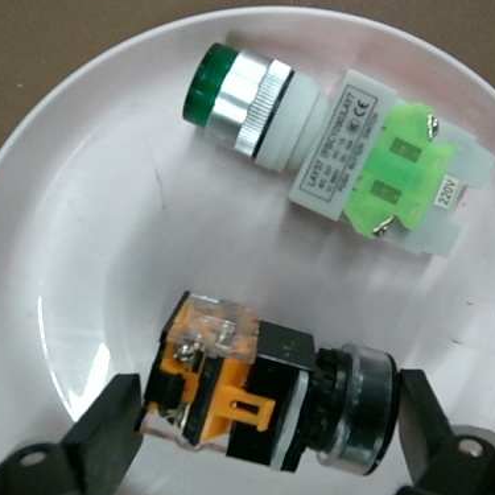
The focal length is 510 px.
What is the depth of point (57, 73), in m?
0.153
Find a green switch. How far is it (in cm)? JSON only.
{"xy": [333, 147], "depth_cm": 13.0}
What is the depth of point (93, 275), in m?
0.158
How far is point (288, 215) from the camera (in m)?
0.159
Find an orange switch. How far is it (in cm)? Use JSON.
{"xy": [260, 387], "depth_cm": 12.7}
